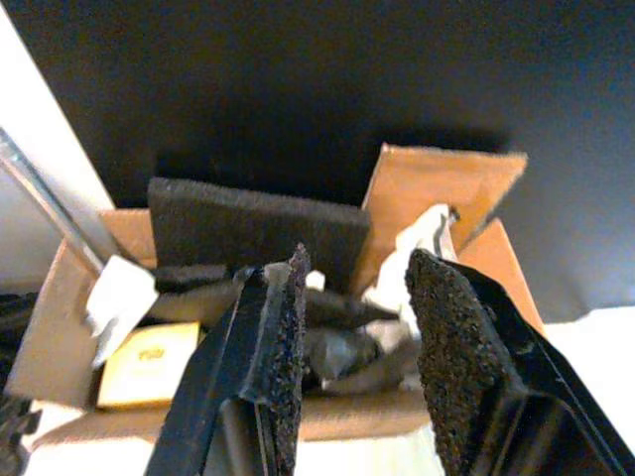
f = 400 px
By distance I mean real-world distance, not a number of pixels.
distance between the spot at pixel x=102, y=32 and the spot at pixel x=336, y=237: 11in
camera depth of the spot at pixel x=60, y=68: 12in
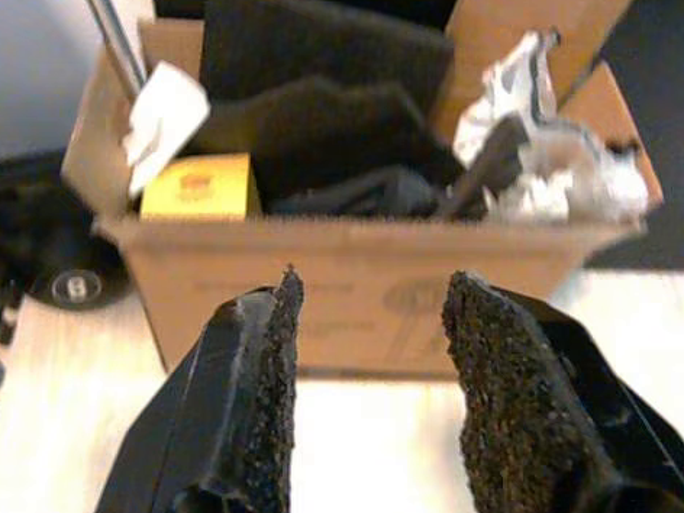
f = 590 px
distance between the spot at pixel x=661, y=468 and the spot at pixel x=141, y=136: 20in
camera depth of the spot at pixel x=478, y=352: 4in
